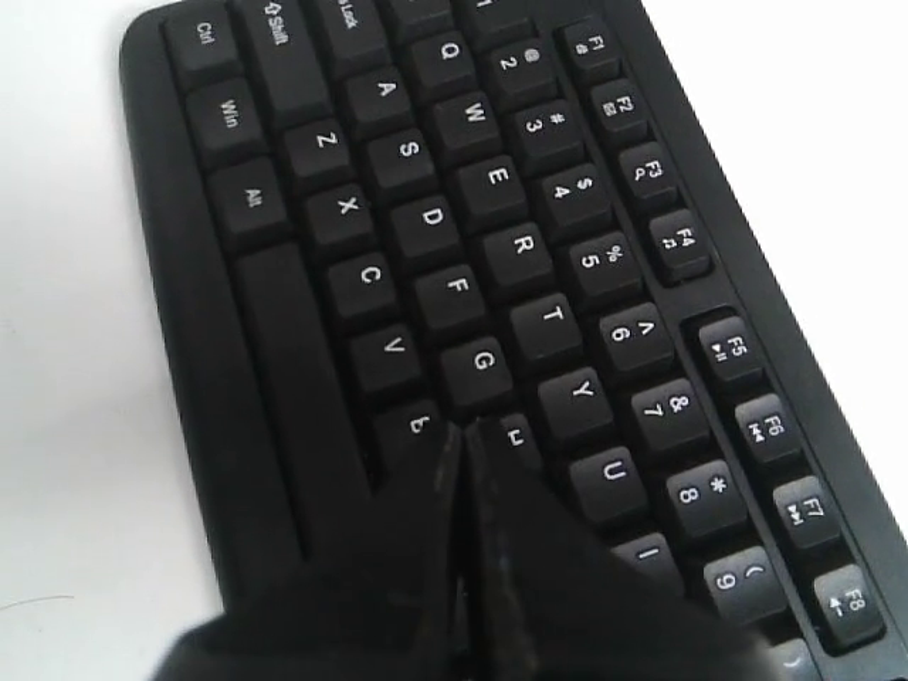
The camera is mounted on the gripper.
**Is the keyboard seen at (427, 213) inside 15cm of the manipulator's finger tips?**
Yes.

